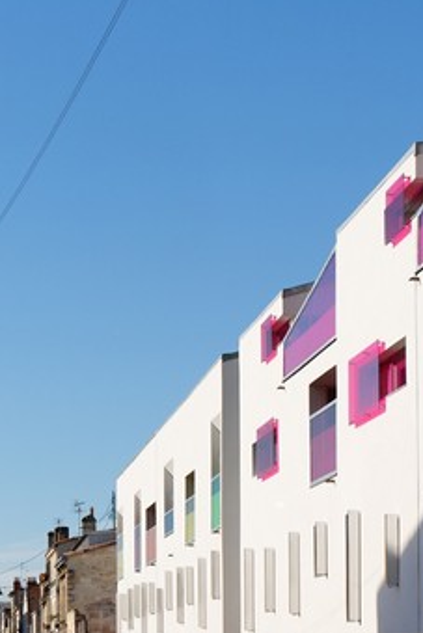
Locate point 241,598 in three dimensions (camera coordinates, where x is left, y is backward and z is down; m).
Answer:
(-0.79, -46.76, 7.57)

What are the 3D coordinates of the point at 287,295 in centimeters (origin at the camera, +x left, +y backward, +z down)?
(-178, -4084, -50)

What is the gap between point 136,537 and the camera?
69468 mm

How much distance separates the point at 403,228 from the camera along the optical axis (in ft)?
95.0

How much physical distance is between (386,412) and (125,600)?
44549 millimetres

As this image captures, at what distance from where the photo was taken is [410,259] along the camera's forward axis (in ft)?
93.2

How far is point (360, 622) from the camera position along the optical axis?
3127cm

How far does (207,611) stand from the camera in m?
50.6

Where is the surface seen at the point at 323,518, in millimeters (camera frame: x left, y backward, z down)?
(-2273, -35535, 4115)

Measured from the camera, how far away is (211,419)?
1992 inches

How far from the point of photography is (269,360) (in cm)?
4202

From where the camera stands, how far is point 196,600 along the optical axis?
173 feet

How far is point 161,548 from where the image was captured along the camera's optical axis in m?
61.0
